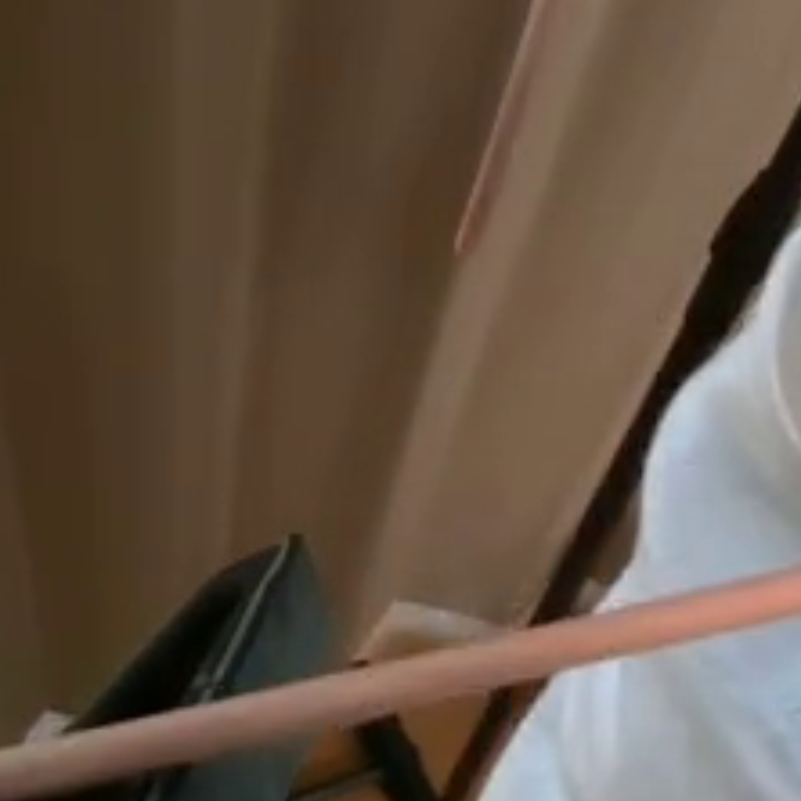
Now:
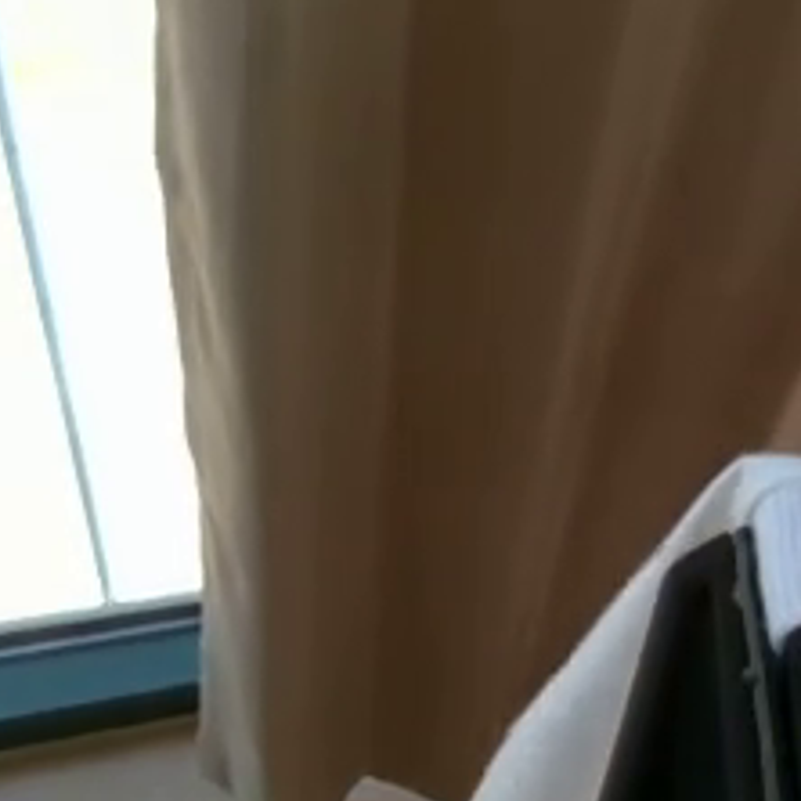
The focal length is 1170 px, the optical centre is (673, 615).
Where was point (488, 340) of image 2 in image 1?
[94, 205]
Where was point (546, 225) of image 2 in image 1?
[140, 65]
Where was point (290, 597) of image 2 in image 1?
out of view
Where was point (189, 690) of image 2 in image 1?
out of view
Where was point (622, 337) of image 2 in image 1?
[255, 201]
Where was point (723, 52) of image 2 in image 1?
out of view
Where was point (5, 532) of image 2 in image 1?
out of view
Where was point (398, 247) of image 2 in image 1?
out of view
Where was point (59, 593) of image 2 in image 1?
out of view
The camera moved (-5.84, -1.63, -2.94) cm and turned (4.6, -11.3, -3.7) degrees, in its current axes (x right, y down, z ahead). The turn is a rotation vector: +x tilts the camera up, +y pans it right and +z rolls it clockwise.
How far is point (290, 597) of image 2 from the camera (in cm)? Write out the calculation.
In image 1: out of view, so can't triangulate
Estimated depth ≈ 84.4 cm
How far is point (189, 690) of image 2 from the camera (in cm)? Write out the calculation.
In image 1: out of view, so can't triangulate
Estimated depth ≈ 126.1 cm
